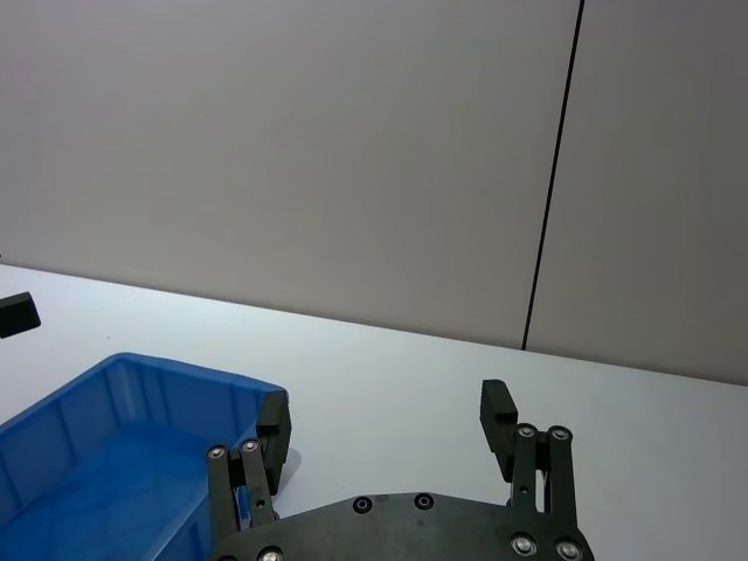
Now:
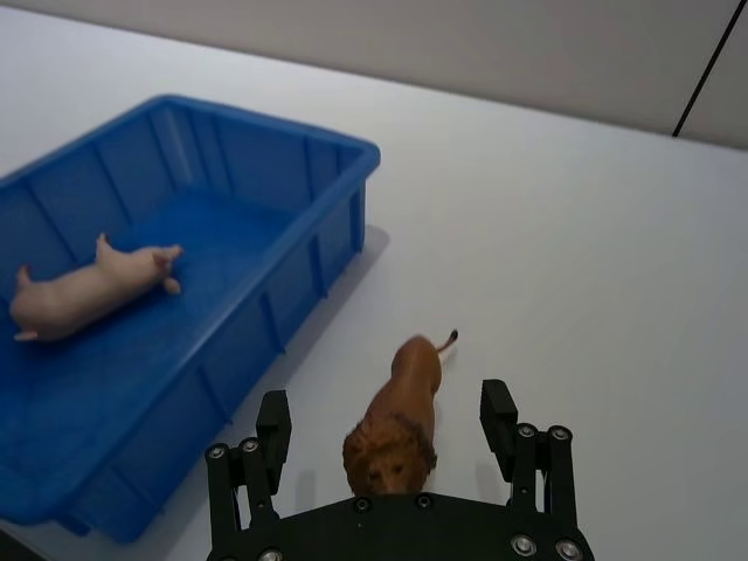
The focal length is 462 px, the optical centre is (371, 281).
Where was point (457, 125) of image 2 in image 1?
[359, 351]
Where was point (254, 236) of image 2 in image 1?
[186, 466]
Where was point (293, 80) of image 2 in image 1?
[227, 317]
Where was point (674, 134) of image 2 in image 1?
[523, 348]
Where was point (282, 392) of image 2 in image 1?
out of view
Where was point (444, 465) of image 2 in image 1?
out of view
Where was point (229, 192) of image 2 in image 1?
[167, 426]
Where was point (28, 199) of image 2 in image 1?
out of view
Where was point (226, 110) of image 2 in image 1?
[169, 364]
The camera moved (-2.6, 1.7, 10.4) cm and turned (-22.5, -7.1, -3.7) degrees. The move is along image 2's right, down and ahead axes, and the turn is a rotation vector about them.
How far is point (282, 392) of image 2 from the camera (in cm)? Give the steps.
Match in image 1: out of view, so can't triangulate
Depth: about 16.8 cm
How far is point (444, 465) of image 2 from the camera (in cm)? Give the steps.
Match in image 1: out of view, so can't triangulate
Depth: about 21.6 cm
